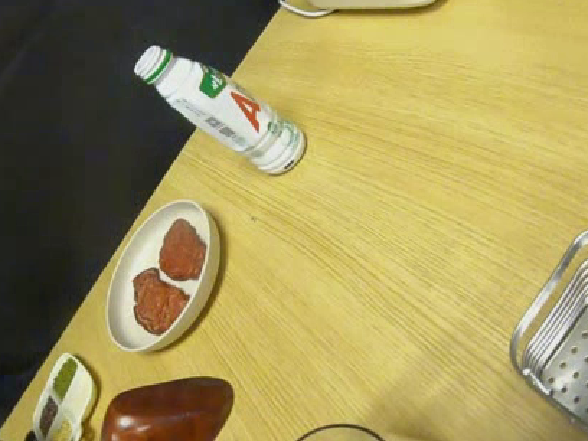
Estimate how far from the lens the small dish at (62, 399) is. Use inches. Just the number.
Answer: 22
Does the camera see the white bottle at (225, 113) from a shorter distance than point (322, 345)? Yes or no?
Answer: no
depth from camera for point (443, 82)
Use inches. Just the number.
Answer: 15
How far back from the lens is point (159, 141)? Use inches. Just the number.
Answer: 29
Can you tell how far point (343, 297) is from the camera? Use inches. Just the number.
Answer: 14
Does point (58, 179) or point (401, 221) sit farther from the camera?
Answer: point (58, 179)
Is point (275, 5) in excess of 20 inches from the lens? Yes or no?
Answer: yes
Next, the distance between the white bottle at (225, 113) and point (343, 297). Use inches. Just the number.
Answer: 8
